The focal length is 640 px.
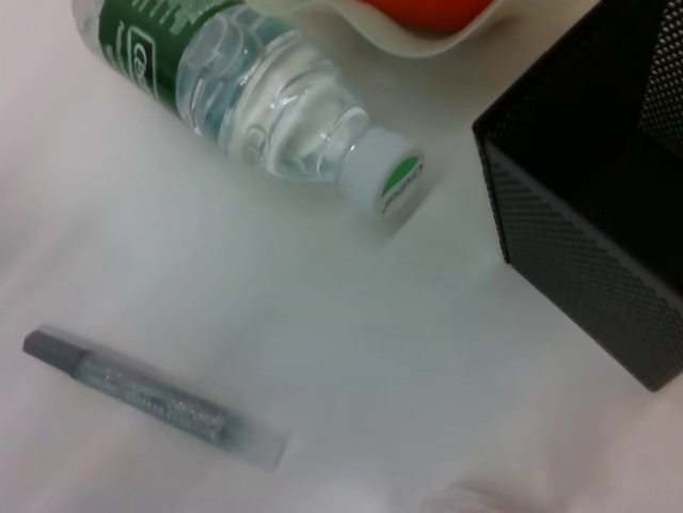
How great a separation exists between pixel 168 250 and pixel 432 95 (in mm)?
138

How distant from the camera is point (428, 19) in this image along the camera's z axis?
0.258 metres

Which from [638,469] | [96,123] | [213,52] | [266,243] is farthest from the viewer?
[96,123]

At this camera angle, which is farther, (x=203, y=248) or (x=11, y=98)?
(x=11, y=98)

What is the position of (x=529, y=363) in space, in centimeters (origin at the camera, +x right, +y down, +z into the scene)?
(6.6, 3.9, 23.8)

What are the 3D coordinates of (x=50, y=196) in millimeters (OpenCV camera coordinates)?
(-149, -31, 326)

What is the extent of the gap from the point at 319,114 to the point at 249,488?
0.147m

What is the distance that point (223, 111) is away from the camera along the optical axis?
25.8 centimetres

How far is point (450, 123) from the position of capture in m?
0.277

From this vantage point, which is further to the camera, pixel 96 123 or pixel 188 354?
pixel 96 123

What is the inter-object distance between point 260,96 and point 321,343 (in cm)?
10.0

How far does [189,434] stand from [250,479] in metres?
0.033

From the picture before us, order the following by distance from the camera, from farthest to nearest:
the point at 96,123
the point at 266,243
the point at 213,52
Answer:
the point at 96,123 → the point at 266,243 → the point at 213,52

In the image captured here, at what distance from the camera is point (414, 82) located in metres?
0.288

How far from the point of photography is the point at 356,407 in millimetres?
250

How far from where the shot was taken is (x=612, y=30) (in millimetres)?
165

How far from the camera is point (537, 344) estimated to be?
0.784 feet

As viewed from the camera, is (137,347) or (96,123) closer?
(137,347)

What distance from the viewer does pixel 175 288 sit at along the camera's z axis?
29.0cm

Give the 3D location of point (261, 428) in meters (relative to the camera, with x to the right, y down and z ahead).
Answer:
(-0.034, 0.068, 0.258)

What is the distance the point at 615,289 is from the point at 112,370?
0.203 meters

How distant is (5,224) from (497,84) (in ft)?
0.814

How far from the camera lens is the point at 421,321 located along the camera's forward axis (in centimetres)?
25.4
